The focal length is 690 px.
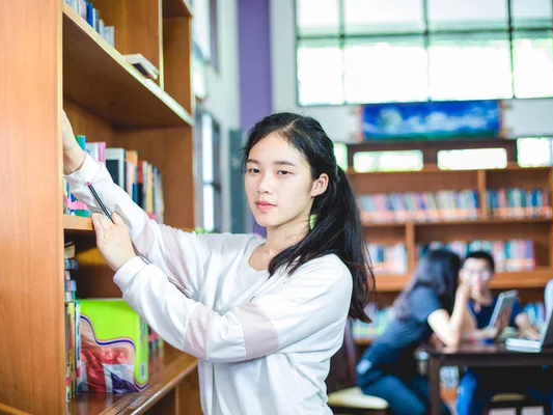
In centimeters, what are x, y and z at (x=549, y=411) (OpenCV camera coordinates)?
(145, 108, 366)

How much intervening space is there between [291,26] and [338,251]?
629 centimetres

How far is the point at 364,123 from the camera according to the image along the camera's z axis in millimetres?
7062

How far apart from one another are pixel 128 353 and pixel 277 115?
0.66 meters

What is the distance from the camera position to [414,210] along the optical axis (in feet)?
21.6

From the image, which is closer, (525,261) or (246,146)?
(246,146)

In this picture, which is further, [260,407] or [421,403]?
[421,403]

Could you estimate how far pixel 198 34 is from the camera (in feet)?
17.1

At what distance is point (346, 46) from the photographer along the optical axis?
7.56 metres

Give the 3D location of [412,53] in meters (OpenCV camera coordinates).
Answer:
(1.50, -1.70, 7.56)

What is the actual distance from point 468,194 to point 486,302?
259 cm

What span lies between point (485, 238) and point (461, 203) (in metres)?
0.45

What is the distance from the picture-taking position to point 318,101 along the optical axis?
7490 mm

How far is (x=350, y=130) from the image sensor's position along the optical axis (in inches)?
289

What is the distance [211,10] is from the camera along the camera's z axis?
5951 millimetres

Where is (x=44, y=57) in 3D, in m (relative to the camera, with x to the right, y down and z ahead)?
(-0.41, -0.26, 1.20)

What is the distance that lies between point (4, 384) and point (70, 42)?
26.7 inches

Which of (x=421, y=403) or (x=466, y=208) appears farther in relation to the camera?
(x=466, y=208)

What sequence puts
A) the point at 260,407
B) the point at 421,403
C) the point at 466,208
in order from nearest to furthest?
the point at 260,407 → the point at 421,403 → the point at 466,208

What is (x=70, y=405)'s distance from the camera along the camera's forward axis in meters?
1.51

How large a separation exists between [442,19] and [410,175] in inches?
78.2

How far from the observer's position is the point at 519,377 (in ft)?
11.8

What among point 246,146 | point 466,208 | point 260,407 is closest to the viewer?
point 260,407
